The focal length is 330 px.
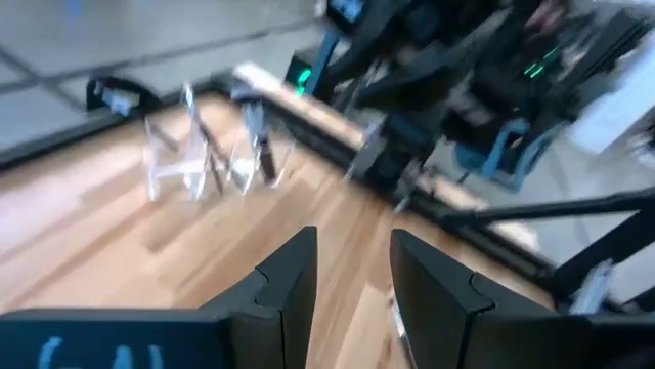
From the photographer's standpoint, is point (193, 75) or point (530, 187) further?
point (530, 187)

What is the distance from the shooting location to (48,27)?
208.7 centimetres

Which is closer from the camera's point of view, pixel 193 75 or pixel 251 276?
pixel 251 276

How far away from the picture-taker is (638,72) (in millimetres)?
4205

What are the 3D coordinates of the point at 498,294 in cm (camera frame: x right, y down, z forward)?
(3.3, 2.1, 6.5)

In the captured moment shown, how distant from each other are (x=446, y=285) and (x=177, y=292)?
33.6 cm

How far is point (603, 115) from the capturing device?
4.550m

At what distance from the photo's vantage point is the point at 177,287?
0.343 metres

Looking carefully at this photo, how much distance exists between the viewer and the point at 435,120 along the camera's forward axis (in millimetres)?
520

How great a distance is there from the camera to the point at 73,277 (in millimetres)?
311

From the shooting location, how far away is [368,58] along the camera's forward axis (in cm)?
26.6

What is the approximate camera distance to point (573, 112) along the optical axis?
129.4 cm

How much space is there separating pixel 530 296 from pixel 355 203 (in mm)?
341

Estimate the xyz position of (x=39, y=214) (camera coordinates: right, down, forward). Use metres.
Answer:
(-0.301, 0.029, 0.340)

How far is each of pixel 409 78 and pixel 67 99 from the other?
6.738ft

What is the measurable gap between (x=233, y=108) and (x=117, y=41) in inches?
89.38
